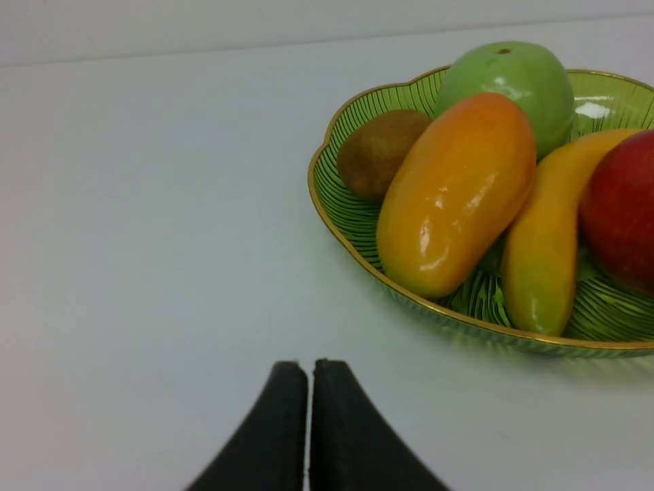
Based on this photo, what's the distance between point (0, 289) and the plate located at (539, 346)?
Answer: The distance is about 27.5 centimeters.
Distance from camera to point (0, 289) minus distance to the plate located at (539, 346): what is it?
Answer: Roughly 7.4 centimeters farther from the camera.
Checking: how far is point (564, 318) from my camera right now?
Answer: About 27.5 centimeters.
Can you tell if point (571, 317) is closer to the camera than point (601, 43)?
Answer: Yes
